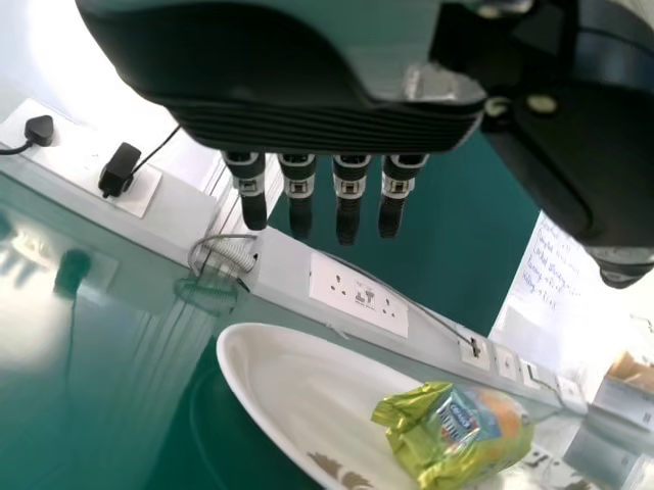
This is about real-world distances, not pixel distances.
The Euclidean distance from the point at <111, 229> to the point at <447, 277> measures 22 in.
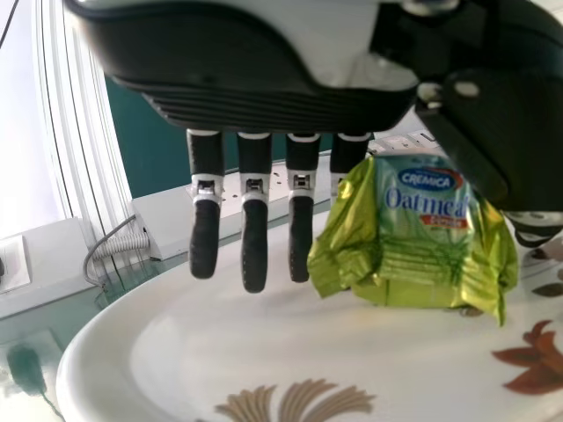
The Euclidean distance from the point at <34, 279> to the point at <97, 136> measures 8 in.
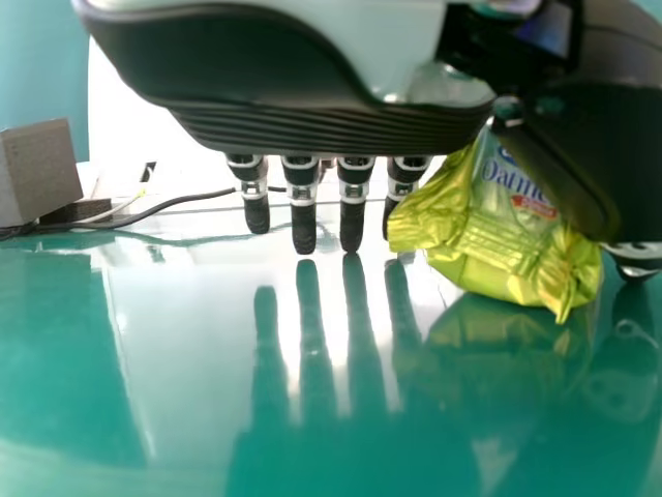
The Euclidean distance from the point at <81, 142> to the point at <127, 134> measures 3 in.
